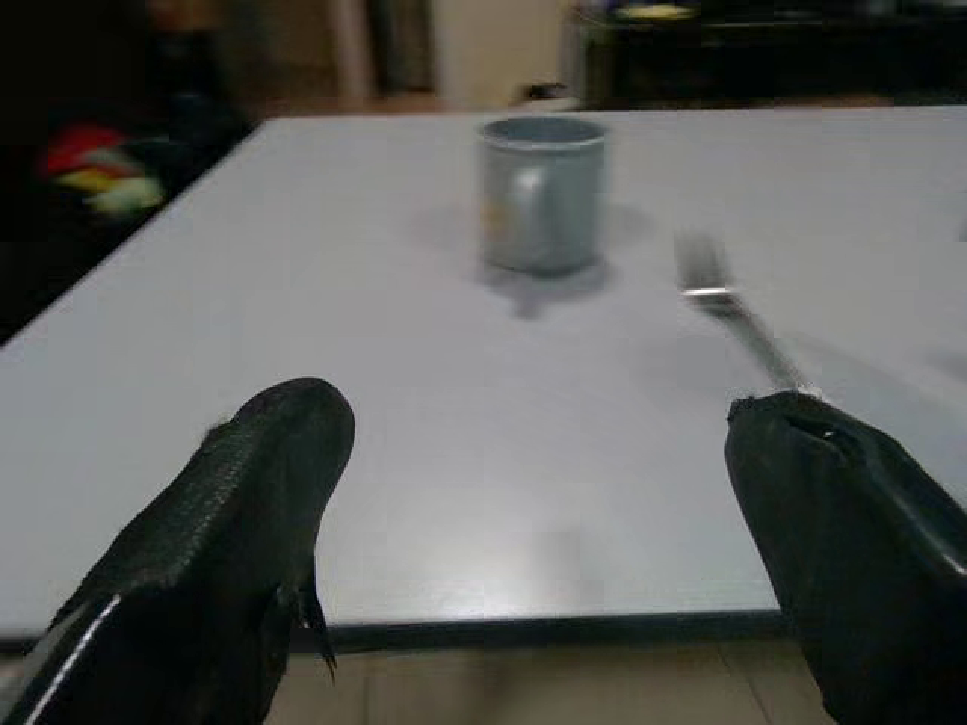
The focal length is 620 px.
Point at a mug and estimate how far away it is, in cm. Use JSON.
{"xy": [543, 195], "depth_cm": 34.3}
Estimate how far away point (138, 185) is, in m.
1.133
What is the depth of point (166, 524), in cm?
6.1
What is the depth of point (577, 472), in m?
0.240
